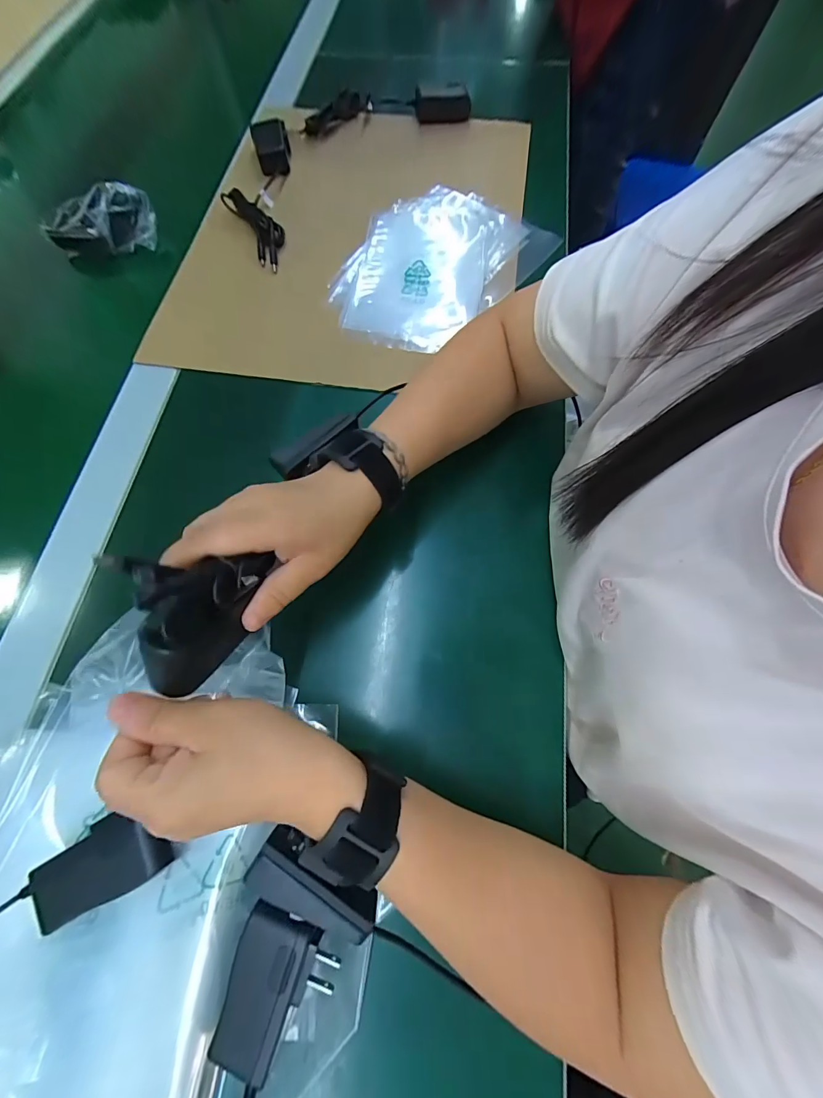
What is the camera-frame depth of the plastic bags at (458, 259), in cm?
46.4
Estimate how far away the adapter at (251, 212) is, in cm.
50.9
